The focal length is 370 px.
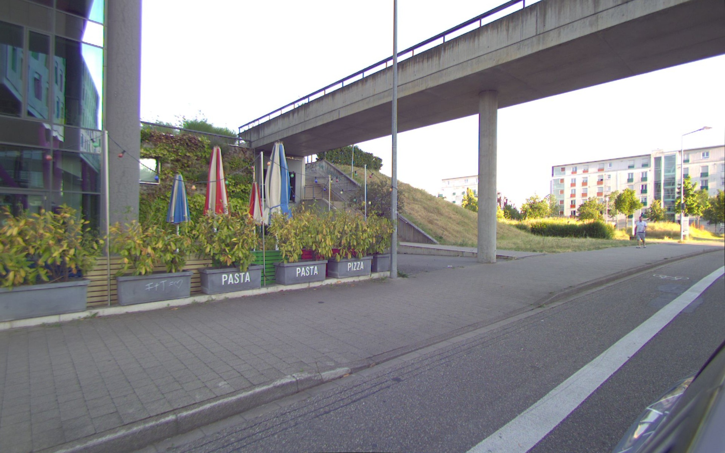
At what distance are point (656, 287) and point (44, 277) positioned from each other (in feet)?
38.3

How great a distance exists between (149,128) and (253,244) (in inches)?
579

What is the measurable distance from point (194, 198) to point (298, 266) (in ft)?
45.4

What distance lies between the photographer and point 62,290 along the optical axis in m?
5.00

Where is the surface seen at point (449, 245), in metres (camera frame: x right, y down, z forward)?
(4.38, 1.09, 17.90)

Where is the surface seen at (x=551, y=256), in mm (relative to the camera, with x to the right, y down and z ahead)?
(7126, 1202, 13799)

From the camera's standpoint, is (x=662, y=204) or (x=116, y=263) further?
(x=662, y=204)

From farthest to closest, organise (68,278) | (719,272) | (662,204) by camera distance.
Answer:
1. (662,204)
2. (719,272)
3. (68,278)

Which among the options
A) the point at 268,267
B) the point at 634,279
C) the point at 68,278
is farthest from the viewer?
the point at 634,279

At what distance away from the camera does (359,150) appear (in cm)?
2988

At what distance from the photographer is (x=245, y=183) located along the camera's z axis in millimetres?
21279

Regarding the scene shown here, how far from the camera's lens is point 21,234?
4964 mm

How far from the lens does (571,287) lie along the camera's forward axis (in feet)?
25.2

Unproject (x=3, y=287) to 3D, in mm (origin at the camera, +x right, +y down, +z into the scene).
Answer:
(-4348, 775, 4604)

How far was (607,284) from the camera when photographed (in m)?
8.86

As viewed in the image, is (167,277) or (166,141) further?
(166,141)

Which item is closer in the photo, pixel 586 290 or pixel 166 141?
pixel 586 290

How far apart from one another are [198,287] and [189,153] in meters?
14.3

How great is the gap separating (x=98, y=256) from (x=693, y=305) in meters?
9.98

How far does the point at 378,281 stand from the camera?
27.1 feet

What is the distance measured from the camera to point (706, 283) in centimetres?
903

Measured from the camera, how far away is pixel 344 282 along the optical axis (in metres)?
8.10

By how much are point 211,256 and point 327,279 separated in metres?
2.38
